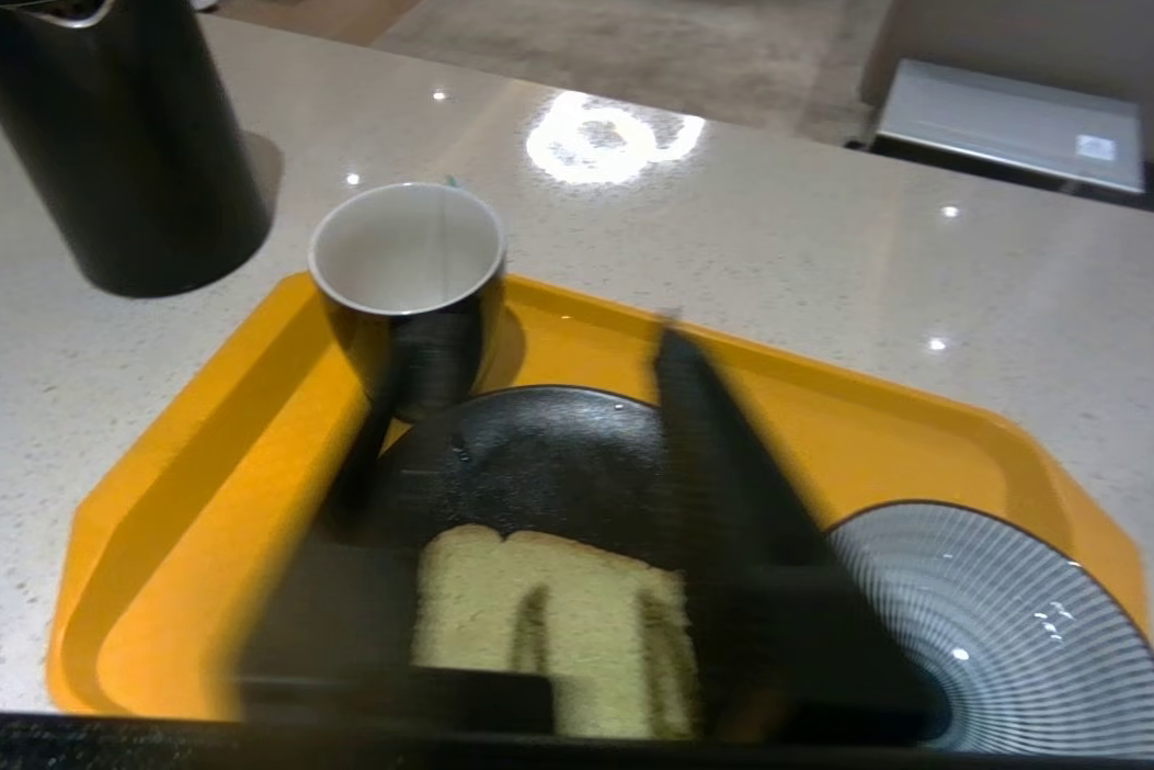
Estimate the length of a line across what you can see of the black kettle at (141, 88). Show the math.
Physical span ≈ 12.2 cm
Edges: (19, 158), (209, 50)
Span in the image = √((209 − 19)² + (158 − 50)²) = 219 px
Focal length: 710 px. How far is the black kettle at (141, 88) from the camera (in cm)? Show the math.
Depth = focal length × physical span / span in the image = 710 × 12.2 / 219 = 39.6 cm
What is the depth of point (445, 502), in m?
0.334
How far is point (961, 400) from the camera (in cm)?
37.7
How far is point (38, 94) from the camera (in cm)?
35.4
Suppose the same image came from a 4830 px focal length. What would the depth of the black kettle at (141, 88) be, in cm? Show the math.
Depth = focal length × physical span / span in the image = 4830 × 12.2 / 219 = 269.1 cm
